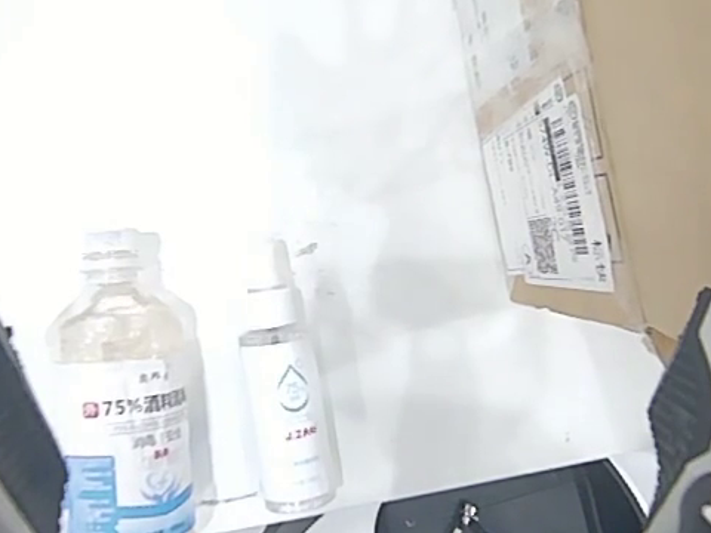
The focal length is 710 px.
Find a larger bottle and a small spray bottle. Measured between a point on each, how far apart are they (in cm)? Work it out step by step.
Larger bottle: at (119, 344), depth: about 34.1 cm
Small spray bottle: at (296, 447), depth: about 36.1 cm
Gap in the image plane: about 10.1 cm
Depth gap = 36.1 - 34.1 = 2.0 cm
Distance = sqrt(gap in the image plane^2 + depth gap^2) = sqrt(10.1^2 + 2.0^2) = 10.3 cm
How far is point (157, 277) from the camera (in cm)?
39.4
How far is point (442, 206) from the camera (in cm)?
40.3
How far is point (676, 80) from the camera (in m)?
0.16
